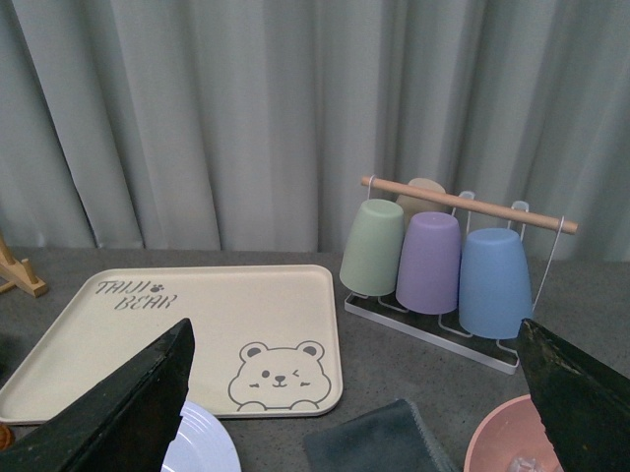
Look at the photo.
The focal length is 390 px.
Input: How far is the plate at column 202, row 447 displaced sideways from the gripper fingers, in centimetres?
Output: left: 11.3 cm
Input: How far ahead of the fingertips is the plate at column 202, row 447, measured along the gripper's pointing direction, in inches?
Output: 5.5 in
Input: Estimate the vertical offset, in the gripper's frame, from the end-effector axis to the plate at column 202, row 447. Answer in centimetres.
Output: down: 27.6 cm
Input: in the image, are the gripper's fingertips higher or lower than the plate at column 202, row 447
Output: higher
